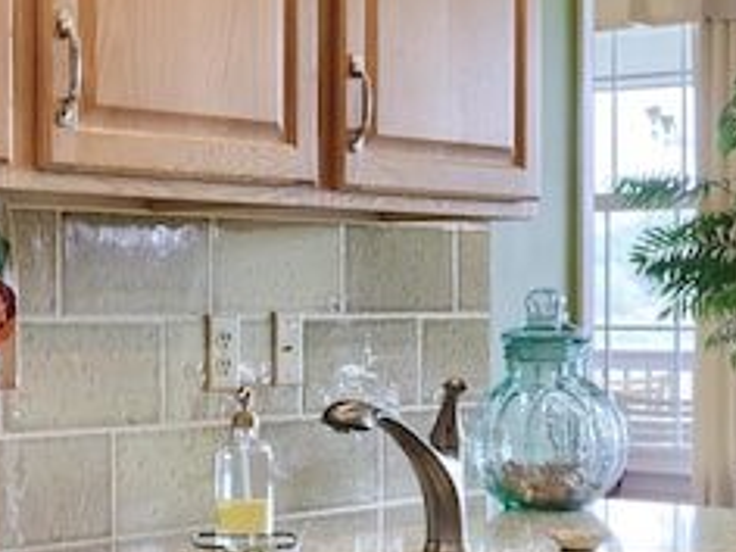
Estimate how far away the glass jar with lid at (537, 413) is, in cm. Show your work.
Edge pixels: (547, 288), (547, 512)
Real span ≈ 33.4 cm
Span in the image = 512 - 288 = 224 px
Focal length ≈ 1840 px
Distance = focal length · real span / span in the image = 1840 · 33.4 / 224 = 274.4 cm
